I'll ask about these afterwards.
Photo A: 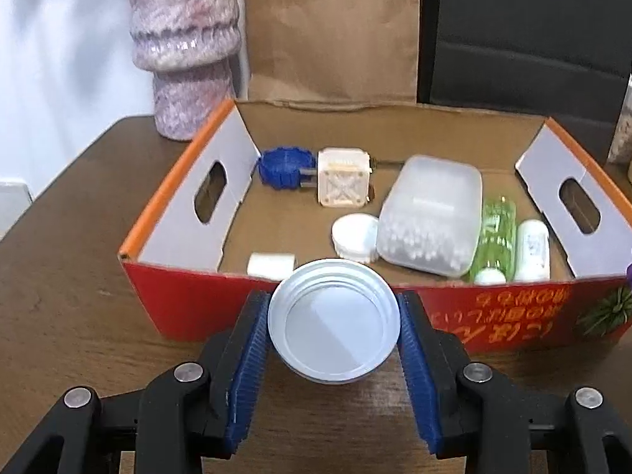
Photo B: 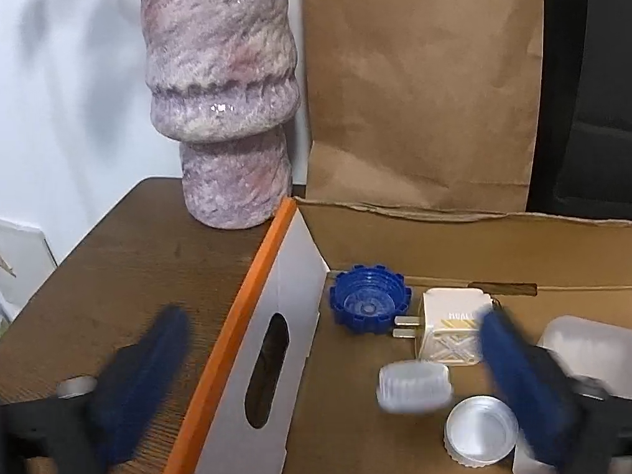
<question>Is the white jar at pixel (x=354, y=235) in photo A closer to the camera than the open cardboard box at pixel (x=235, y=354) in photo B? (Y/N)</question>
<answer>N</answer>
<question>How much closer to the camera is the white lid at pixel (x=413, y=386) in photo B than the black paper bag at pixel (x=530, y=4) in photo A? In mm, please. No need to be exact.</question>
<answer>132 millimetres</answer>
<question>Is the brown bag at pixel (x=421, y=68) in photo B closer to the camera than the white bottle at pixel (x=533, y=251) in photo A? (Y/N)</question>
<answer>N</answer>
